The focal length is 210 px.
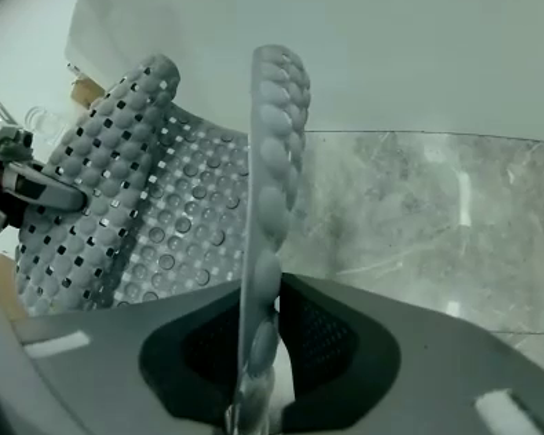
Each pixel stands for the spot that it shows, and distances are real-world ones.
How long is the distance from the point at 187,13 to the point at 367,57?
0.297 meters

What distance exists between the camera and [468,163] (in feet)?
0.865

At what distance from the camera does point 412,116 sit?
11.65 inches

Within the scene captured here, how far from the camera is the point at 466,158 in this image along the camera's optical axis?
0.875ft

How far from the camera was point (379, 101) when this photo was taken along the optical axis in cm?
29.4

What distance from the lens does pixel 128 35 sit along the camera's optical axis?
0.957 ft

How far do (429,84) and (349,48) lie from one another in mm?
134

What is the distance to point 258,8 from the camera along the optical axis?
0.198 metres

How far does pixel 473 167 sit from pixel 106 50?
0.867 meters

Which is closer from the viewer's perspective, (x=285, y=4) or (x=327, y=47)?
(x=285, y=4)

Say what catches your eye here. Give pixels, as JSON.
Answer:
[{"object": "mat", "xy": [274, 143]}]

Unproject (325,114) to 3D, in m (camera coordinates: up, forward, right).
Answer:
(0.208, 0.383, 0.111)

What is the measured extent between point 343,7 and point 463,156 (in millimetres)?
310

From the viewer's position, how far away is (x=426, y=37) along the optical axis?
15.8 cm

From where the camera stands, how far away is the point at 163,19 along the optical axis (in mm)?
244

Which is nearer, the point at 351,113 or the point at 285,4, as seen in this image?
the point at 285,4

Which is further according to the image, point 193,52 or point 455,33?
point 193,52

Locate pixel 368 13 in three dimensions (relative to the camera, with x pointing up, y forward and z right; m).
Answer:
(0.240, 0.160, 0.117)
